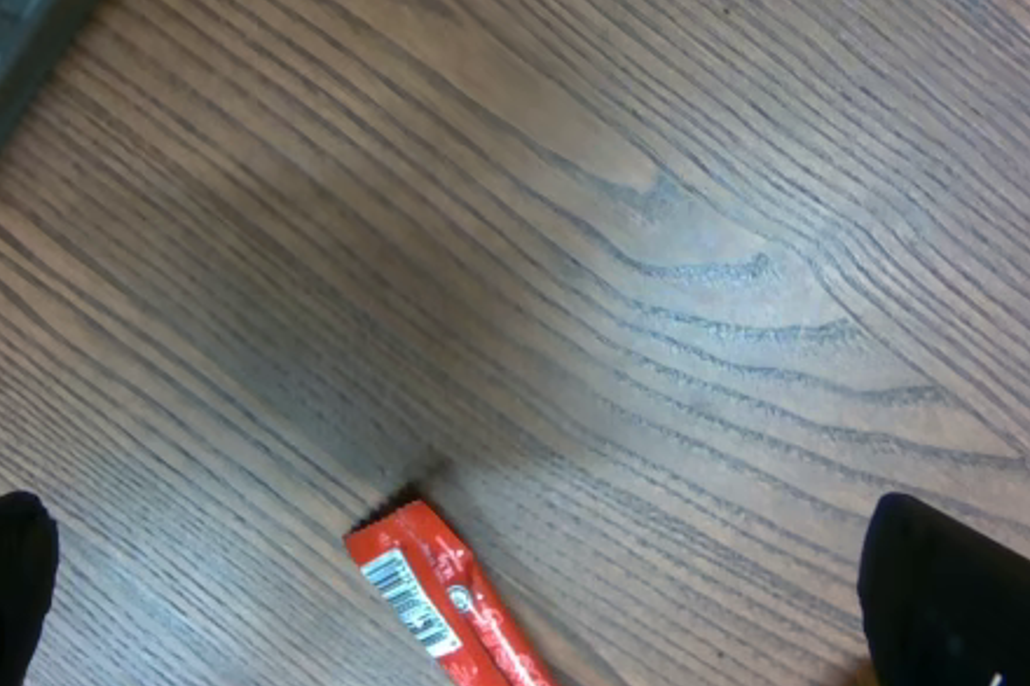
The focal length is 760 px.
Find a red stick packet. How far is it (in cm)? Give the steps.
Location: (415, 560)
Edges: (416, 639), (485, 583)
Span in the image = sqrt((485 - 416)^2 + (639 - 583)^2) = 89 px
Physical span ≈ 2.6 cm
Distance from the camera = focal length * physical span / span in the image = 760 * 2.6 / 89 = 22.2 cm
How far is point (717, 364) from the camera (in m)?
0.221
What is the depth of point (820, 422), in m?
0.221
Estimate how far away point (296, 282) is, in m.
0.223
